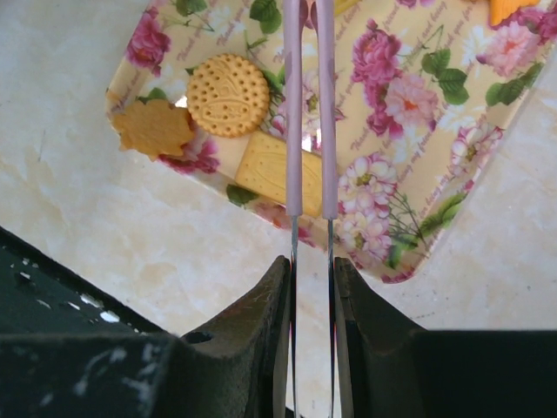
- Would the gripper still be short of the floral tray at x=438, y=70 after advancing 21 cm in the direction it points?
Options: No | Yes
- No
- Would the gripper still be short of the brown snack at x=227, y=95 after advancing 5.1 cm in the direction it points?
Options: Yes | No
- Yes
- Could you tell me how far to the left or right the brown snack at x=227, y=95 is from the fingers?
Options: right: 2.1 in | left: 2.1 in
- left: 2.1 in
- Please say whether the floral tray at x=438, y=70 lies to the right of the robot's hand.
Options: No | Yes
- Yes
